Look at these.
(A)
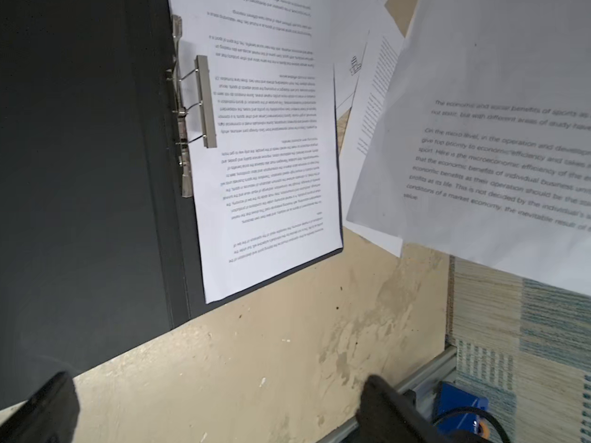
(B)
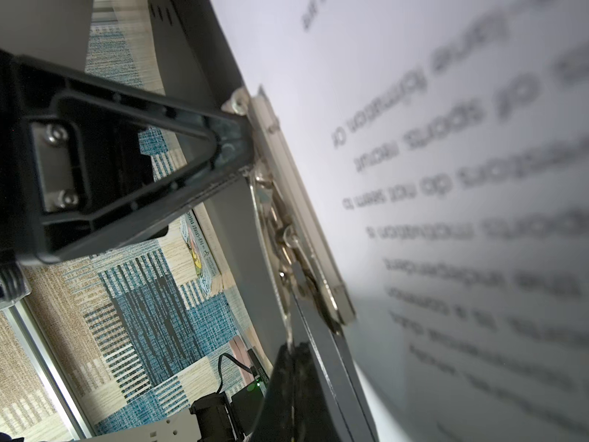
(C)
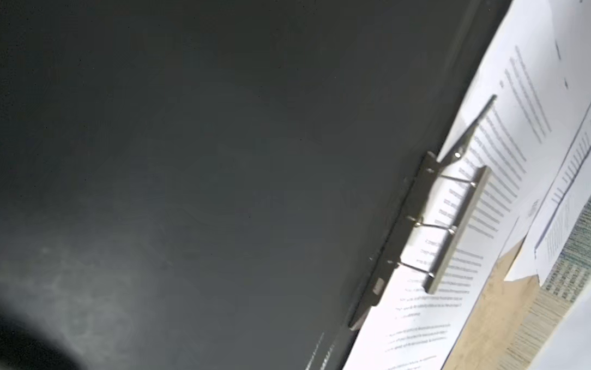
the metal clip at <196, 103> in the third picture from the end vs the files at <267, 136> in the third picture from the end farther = the files
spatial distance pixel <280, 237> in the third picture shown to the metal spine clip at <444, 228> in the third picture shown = 10.9 centimetres
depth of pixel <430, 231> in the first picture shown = 22.5 centimetres
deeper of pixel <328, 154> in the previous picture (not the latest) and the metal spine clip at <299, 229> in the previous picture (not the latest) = the metal spine clip at <299, 229> in the previous picture (not the latest)
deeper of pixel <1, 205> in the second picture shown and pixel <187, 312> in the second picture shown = pixel <187, 312> in the second picture shown
